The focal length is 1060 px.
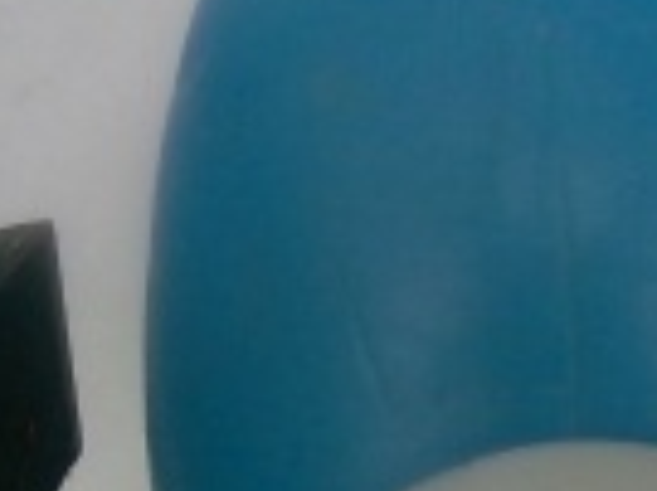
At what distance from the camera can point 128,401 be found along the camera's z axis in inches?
10.16

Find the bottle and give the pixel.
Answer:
[547,177]

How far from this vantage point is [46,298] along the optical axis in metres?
0.102

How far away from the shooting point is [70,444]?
0.111 metres

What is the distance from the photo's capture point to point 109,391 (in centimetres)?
25.7
